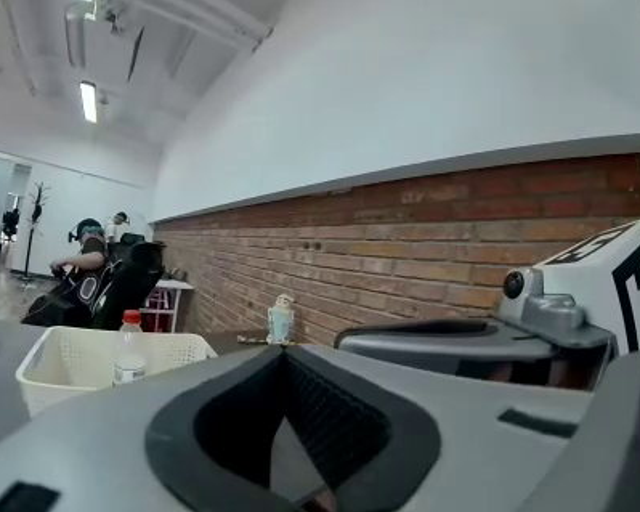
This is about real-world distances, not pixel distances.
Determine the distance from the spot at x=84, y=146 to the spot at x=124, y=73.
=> Somewhere around 108 inches.
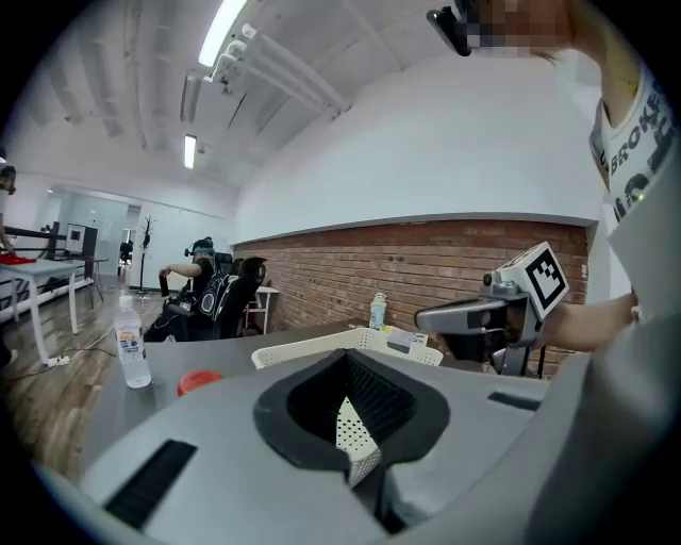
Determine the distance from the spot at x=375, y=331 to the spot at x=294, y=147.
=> Somewhere around 103 inches.
